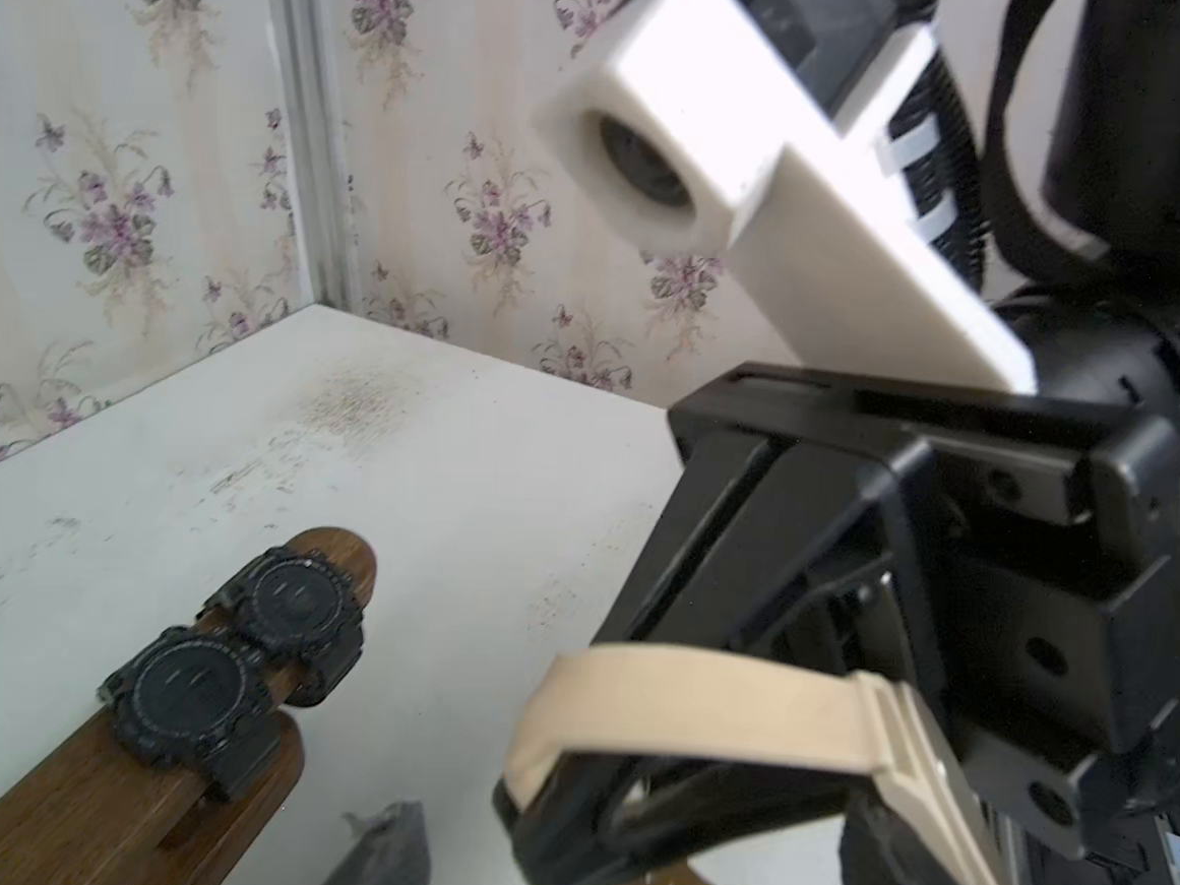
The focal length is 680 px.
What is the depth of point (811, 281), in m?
0.119
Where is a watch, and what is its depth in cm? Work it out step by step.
Pixel: (292, 603)
Edge pixels: (254, 560), (346, 674)
Size in the image = sqrt((346 - 254)**2 + (674 - 560)**2) = 146 px
Real size ~ 6.5 cm
Distance from the camera = focal length * real size / size in the image = 680 * 6.5 / 146 = 30.3 cm
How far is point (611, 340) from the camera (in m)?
0.761
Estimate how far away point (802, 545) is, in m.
0.107
